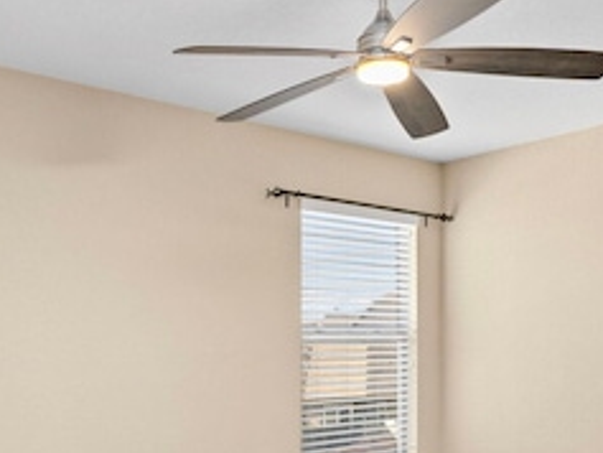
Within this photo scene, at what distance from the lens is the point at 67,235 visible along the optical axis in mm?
3279

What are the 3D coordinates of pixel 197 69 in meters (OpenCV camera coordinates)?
(-0.42, -0.61, 3.21)

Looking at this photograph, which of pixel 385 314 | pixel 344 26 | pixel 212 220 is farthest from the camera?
pixel 385 314

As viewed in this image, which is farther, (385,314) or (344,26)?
(385,314)

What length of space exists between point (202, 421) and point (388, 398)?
1350 millimetres

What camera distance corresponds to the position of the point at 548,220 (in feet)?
14.1

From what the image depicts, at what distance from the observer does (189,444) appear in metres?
3.54

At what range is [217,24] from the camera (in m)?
2.82

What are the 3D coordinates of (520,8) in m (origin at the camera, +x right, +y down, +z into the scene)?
(0.72, -0.70, 2.71)

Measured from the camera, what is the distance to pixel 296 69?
322 cm

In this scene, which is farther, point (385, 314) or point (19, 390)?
point (385, 314)

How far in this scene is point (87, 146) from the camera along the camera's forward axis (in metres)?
3.40

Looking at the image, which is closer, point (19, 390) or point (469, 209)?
point (19, 390)

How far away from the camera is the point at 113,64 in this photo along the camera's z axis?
125 inches

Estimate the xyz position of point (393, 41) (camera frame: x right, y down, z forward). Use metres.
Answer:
(0.24, -0.48, 2.15)

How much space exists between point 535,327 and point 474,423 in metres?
0.70

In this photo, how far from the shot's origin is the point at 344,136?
14.0ft

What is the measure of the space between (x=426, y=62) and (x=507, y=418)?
8.94 ft

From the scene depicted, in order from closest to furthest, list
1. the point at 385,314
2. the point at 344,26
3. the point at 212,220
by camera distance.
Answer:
the point at 344,26 → the point at 212,220 → the point at 385,314

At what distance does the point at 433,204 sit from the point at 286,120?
1.29m

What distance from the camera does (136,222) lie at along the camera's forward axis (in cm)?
350

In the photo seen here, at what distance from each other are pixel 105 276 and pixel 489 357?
2309 mm

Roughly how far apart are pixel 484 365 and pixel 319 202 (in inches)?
54.5
